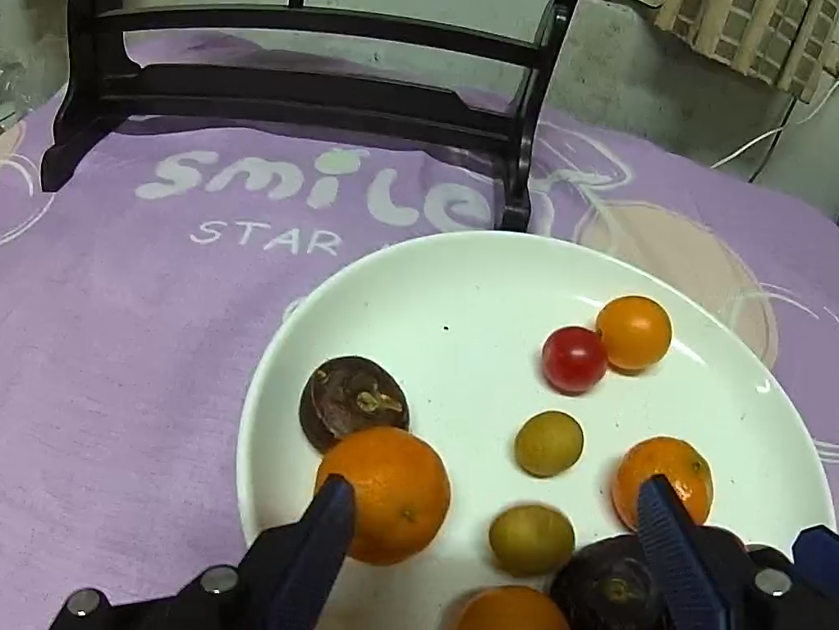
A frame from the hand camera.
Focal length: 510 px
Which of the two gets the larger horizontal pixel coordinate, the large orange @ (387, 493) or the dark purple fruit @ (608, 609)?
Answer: the dark purple fruit
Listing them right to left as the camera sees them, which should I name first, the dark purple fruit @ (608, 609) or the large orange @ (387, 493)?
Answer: the dark purple fruit
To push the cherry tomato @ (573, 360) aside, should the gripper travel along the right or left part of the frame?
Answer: right
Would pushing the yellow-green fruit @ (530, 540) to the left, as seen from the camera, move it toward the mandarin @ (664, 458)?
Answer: no
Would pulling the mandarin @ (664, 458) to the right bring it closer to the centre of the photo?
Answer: no
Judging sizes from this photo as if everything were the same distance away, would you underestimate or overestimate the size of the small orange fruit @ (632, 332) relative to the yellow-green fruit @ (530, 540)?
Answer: underestimate
